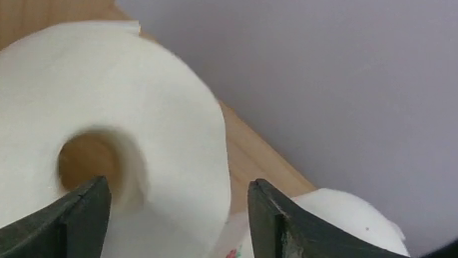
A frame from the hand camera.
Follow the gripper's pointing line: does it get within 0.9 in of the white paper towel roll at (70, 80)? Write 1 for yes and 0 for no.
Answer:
0
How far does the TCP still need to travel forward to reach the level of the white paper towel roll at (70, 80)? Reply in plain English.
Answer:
Measured along the approach axis, the fingertips are short of the white paper towel roll at (70, 80) by 1.0 in.
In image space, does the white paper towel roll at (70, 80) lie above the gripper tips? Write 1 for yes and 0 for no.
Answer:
1.
